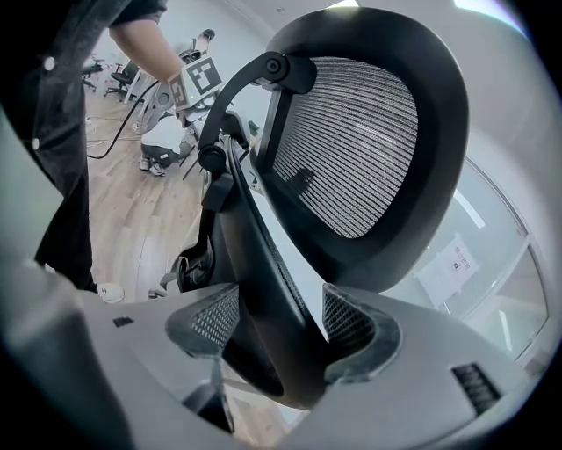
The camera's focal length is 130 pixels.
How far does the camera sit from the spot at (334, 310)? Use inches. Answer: 3.4 inches
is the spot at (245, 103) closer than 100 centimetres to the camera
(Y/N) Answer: N
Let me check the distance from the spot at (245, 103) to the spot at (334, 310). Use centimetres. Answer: 369.3 centimetres
